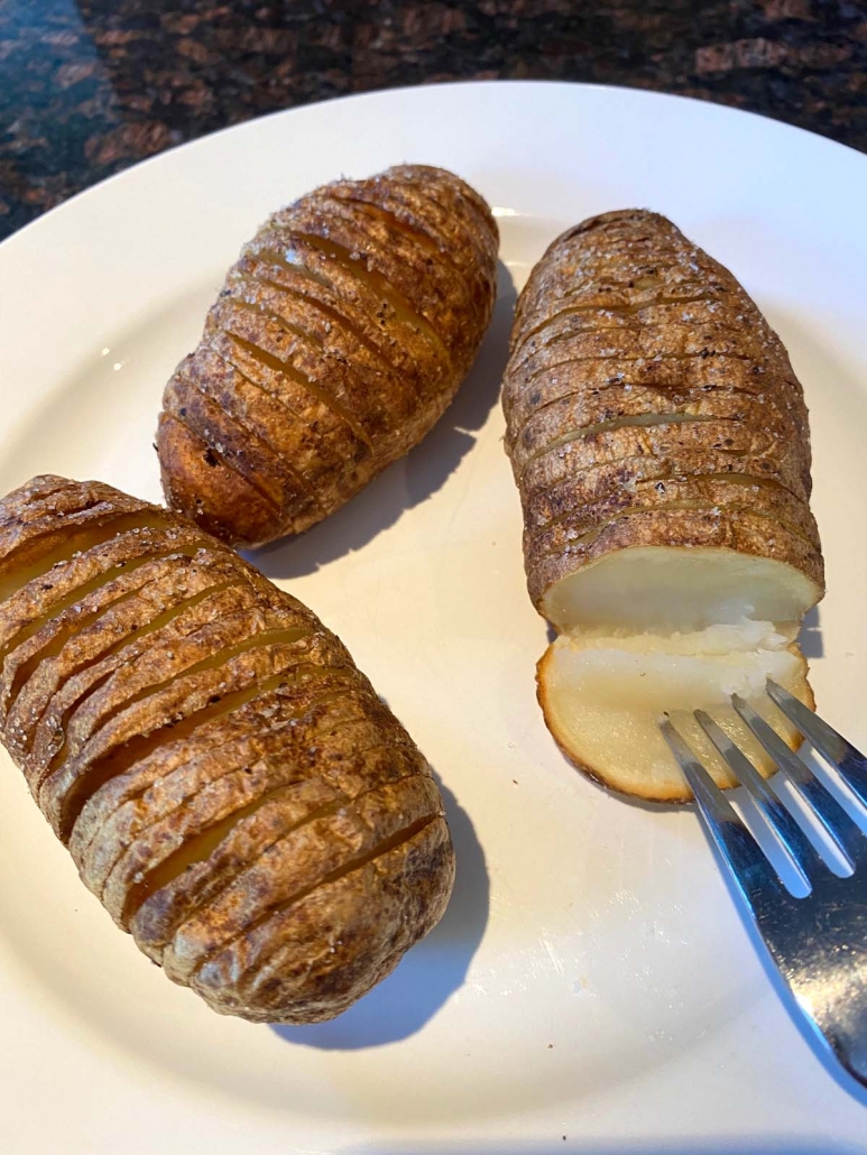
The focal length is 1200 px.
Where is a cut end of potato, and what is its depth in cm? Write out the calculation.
Location: (680, 591)
Edge pixels: (543, 599), (819, 587)
Span in pixels = sqrt((819 - 543)^2 + (599 - 587)^2) = 276 px
Physical span: about 5.2 cm
Depth = focal length * physical span / span in pixels = 1200 * 5.2 / 276 = 22.6 cm
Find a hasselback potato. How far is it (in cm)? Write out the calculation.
Location: (655, 497)
Edge pixels: (633, 210), (683, 797)
Span in pixels = sqrt((683 - 633)^2 + (797 - 210)^2) = 589 px
Physical span: about 11.1 cm
Depth = focal length * physical span / span in pixels = 1200 * 11.1 / 589 = 22.6 cm
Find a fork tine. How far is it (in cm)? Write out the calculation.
Location: (723, 824)
Edge pixels: (662, 719), (765, 898)
Span in pixels = sqrt((765 - 662)^2 + (898 - 719)^2) = 207 px
Physical span: about 3.7 cm
Depth = focal length * physical span / span in pixels = 1200 * 3.7 / 207 = 21.4 cm
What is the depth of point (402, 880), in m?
0.199
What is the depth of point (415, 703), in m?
0.249
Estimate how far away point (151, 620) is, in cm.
20.6
